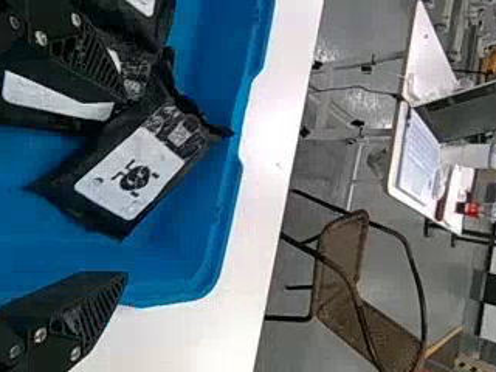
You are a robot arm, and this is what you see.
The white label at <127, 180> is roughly 0.064 meters across.
